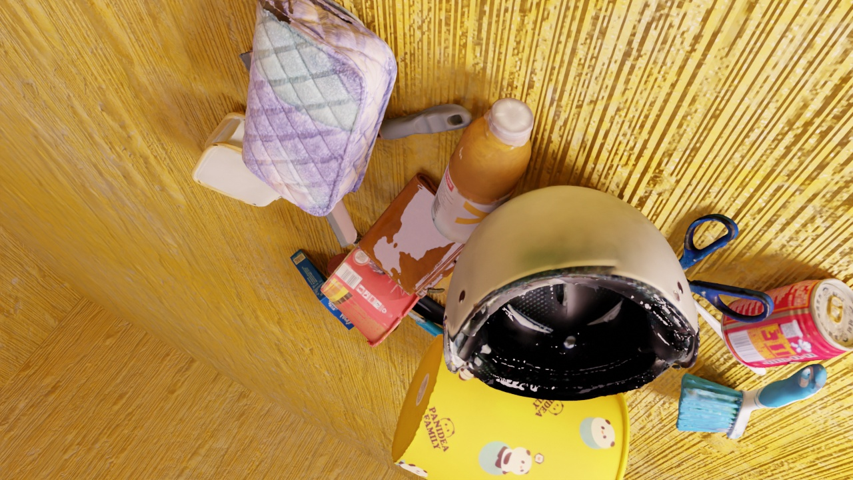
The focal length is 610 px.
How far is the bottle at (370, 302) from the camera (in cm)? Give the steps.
Edge pixels: (337, 266), (395, 327)
Actual size ≈ 13.8 cm
Apparent size = √((395 - 337)² + (327 - 266)²) = 84 px
Depth = focal length × actual size / apparent size = 610 × 13.8 / 84 = 100.2 cm
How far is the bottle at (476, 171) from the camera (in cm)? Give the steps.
Edge pixels: (521, 101), (449, 240)
Actual size ≈ 14.8 cm
Apparent size = √((521 - 449)² + (240 - 101)²) = 157 px
Depth = focal length × actual size / apparent size = 610 × 14.8 / 157 = 57.5 cm
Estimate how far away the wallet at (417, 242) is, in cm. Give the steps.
Edge pixels: (436, 186), (371, 259)
Actual size ≈ 11.4 cm
Apparent size = √((436 - 371)² + (259 - 186)²) = 98 px
Depth = focal length × actual size / apparent size = 610 × 11.4 / 98 = 71.0 cm
